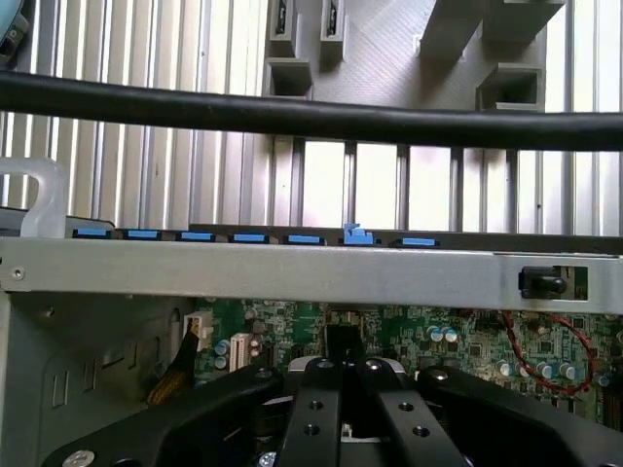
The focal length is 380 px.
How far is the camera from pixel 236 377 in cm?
10.7

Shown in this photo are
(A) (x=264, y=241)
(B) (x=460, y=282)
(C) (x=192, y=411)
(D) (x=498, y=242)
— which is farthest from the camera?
(D) (x=498, y=242)

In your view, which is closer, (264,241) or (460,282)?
(460,282)

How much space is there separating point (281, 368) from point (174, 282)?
6.64 inches

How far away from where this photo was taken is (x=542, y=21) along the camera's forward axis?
254mm

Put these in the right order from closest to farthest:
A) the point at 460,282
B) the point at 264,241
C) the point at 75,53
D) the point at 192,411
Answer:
the point at 192,411 < the point at 460,282 < the point at 264,241 < the point at 75,53

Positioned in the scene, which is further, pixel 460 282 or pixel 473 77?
pixel 473 77

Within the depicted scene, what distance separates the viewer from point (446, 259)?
112 millimetres

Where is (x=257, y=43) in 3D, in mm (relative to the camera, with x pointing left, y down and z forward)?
(41, -150, 293)

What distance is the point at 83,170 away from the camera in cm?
29.5

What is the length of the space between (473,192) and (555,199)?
0.06m

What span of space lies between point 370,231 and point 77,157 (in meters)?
0.23

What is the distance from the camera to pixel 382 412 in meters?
0.09

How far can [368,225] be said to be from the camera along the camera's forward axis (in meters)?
0.28

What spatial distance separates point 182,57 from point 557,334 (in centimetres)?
33.7

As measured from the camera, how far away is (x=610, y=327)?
9.85 inches

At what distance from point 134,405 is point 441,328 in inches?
7.64

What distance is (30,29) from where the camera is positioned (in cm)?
30.4

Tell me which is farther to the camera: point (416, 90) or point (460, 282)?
point (416, 90)

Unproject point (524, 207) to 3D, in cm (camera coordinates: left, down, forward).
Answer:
(-15.6, -2.2, 27.9)

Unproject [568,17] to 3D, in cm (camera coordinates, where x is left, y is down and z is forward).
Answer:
(-19.4, -16.5, 28.4)

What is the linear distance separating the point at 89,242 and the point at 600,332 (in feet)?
0.98

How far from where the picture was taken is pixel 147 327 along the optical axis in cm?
22.1
